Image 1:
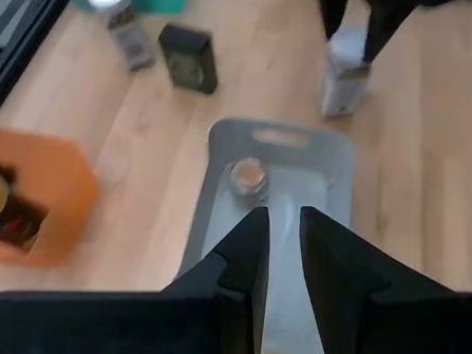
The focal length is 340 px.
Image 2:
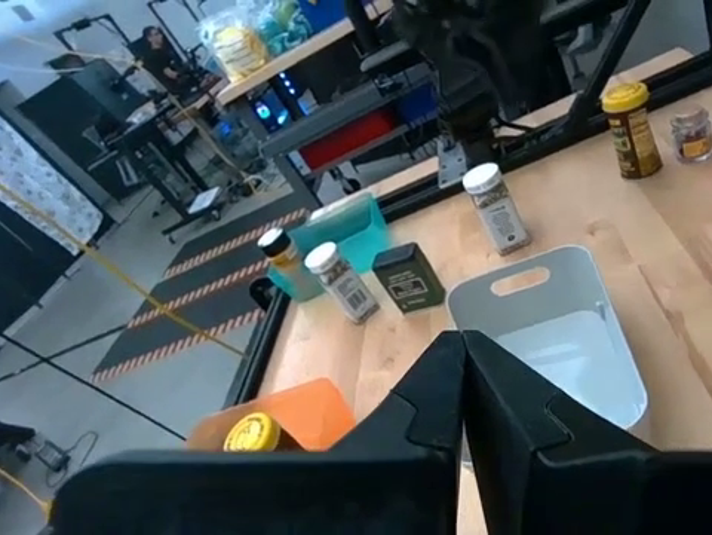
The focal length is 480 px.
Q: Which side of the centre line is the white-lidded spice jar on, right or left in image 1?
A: right
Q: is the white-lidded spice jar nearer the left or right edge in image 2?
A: right
